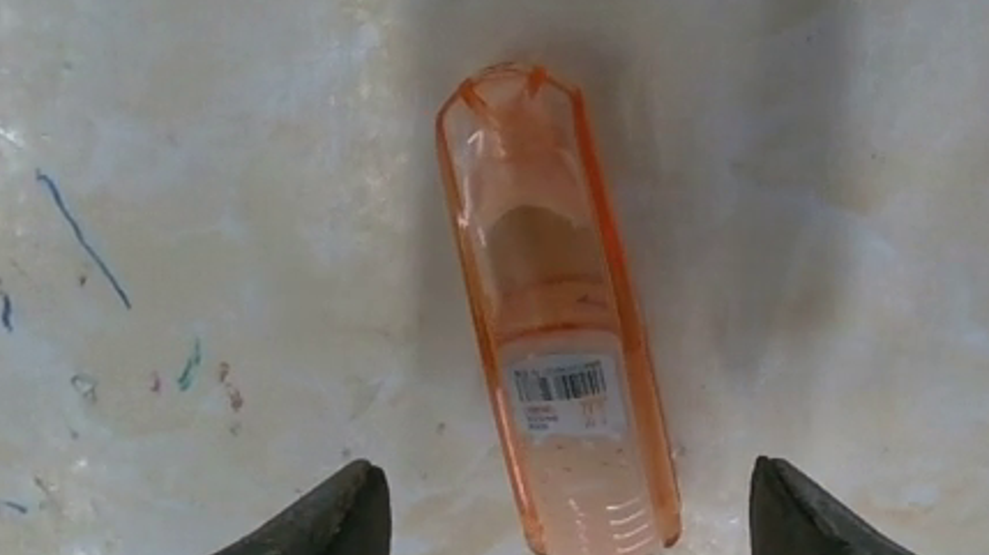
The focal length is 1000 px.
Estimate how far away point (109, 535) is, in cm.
18.6
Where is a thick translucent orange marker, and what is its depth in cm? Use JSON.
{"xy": [556, 318], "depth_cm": 14.2}
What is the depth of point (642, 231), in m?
0.149
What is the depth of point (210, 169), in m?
0.145
